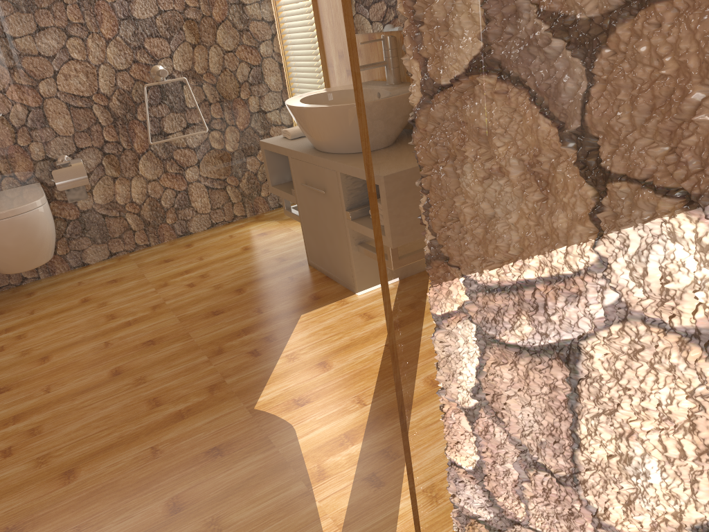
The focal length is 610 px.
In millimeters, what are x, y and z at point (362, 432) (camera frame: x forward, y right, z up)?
(1746, 23, -473)

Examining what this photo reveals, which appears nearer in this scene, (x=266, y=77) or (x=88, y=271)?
(x=88, y=271)

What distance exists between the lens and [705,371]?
0.34m

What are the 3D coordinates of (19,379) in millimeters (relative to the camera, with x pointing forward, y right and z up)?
(2317, -1263, -430)

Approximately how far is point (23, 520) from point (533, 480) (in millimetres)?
1571

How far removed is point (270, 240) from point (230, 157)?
63 centimetres

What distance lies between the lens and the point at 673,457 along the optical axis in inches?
15.1

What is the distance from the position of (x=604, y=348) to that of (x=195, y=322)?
2.31 metres

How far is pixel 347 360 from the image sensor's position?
211 centimetres

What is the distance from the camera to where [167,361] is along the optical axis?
2.28 m

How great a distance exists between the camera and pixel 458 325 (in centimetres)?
55

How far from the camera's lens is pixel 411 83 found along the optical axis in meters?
0.50

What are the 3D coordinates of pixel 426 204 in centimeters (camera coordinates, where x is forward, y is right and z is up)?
(53, 6, 5)

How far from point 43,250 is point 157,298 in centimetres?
60

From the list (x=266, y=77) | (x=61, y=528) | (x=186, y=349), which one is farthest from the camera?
(x=266, y=77)

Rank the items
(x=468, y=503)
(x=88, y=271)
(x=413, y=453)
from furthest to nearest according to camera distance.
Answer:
1. (x=88, y=271)
2. (x=413, y=453)
3. (x=468, y=503)

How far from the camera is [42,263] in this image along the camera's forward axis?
9.73 ft

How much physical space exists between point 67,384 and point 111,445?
496 millimetres

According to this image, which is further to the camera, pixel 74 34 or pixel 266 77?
pixel 266 77

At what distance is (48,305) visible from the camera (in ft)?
9.72

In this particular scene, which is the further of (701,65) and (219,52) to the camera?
(219,52)

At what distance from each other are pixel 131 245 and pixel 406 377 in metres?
3.10

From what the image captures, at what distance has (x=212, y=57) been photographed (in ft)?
11.2
